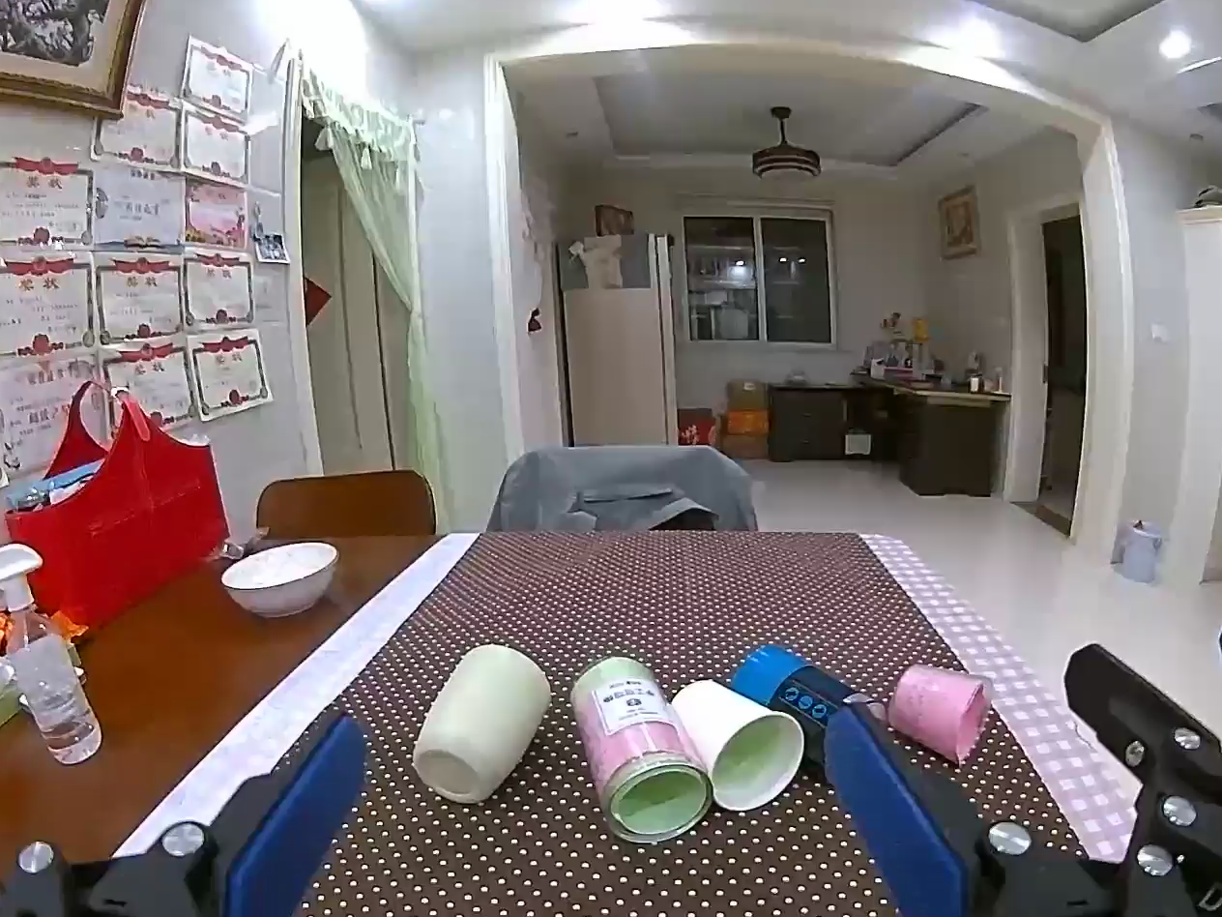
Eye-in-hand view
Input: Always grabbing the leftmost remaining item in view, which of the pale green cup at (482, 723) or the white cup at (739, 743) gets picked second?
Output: The white cup.
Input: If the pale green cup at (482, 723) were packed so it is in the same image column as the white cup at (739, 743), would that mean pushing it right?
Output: Yes.
